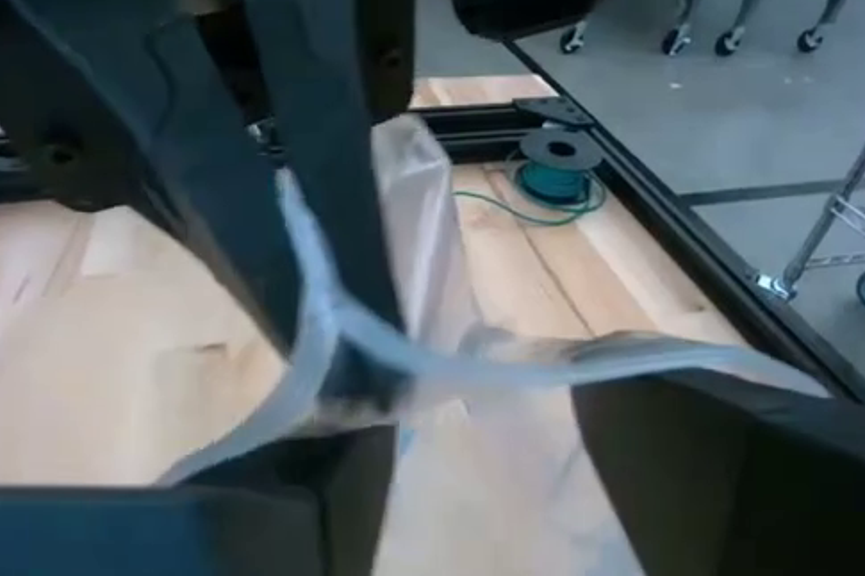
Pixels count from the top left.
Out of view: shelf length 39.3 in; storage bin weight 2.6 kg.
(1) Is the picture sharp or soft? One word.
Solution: Soft
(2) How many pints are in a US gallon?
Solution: Eight pints
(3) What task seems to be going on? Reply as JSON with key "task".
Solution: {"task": "handling a clear plastic bag"}
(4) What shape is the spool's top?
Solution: Round, with a central hole
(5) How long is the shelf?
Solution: The shelf is 39.3 in long.
(6) Sideways, where's the green spool near (x=557, y=163) compared to the fingertips? Reply in plain English.
Solution: 0.089 m to the right to line up with the green spool near (x=557, y=163).
